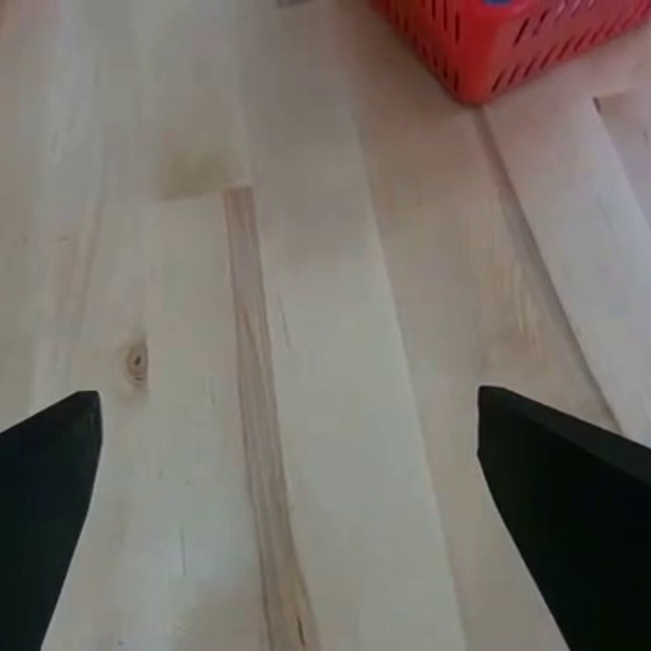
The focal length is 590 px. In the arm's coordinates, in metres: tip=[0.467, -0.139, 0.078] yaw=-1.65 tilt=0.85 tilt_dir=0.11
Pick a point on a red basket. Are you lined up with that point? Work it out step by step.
Red basket: pixel (489, 42)
Going straight down, the gripper lands at: (337, 499)
Offset right in the picture: about 0.064 m
Offset up in the picture: about 0.142 m
Picture right, in the arm's axes = (cos(yaw), sin(yaw)) = (cos(-1.65), sin(-1.65)) = (-0.079, -0.997)
Picture up, in the arm's axes = (-sin(yaw), cos(yaw)) = (0.997, -0.079)
Move = offset right * picture right + offset up * picture up = 0.064 * (-0.079, -0.997) + 0.142 * (0.997, -0.079) = (0.137, -0.075) m
Goal = tip + move = (0.467, -0.139) + (0.137, -0.075) = (0.604, -0.214) m
Length of the move = sqrt(0.137^2 + (-0.075)^2) = 0.156 m
Lined up (within 0.02 m)? 0.156 >= 0.02, so no
